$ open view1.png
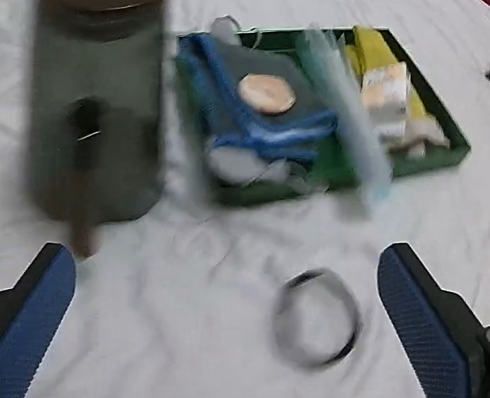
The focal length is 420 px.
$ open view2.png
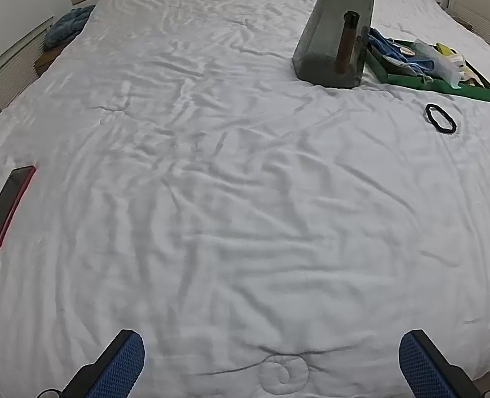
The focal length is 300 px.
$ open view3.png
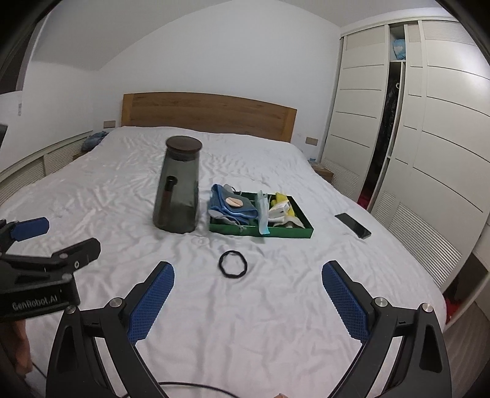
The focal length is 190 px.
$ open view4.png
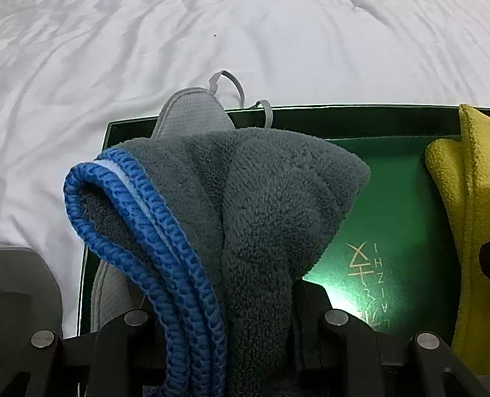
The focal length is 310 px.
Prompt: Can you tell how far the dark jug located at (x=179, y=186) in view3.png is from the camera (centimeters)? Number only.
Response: 43.8

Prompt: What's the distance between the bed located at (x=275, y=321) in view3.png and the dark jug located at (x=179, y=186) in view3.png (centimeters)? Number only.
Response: 36.1

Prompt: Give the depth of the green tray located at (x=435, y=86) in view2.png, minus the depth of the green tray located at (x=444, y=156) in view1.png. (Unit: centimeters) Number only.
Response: 7.8

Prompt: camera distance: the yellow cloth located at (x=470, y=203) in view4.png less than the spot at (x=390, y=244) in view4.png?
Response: Yes.

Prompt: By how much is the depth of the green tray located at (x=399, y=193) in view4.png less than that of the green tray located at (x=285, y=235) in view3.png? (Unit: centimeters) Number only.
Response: 36.6

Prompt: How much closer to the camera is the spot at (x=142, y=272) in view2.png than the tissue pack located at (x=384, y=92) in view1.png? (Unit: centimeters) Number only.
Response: 11.0

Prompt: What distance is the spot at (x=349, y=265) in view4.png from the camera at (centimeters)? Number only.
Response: 16.0

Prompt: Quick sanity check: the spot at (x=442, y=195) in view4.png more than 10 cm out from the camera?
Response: Yes.

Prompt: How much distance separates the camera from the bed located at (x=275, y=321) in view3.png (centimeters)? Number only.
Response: 30.3

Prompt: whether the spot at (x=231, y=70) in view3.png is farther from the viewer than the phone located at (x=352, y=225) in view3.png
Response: Yes.

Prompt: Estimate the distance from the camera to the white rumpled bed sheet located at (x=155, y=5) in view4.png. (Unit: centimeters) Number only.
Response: 27.7

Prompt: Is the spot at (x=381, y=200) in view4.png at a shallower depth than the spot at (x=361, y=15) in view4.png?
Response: Yes.

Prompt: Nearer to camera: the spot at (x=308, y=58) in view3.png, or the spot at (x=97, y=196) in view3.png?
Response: spot at (x=97, y=196) in view3.png

